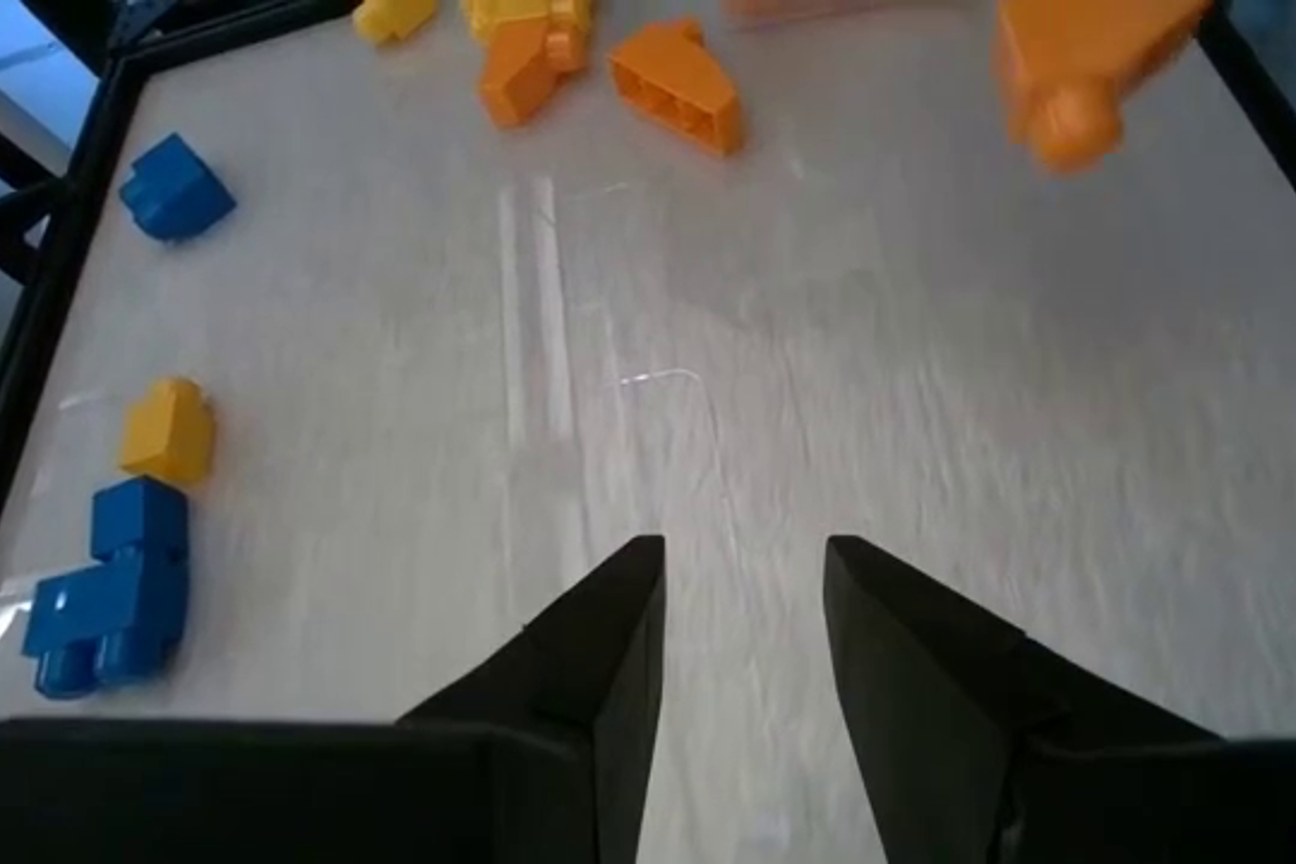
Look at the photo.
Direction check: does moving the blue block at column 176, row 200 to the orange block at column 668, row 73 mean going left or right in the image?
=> right
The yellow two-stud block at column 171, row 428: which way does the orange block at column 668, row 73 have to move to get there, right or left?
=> left
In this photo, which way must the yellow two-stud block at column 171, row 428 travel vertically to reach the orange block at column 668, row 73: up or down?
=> up
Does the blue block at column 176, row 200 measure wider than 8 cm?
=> no
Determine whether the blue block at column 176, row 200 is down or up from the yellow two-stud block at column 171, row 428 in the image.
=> up
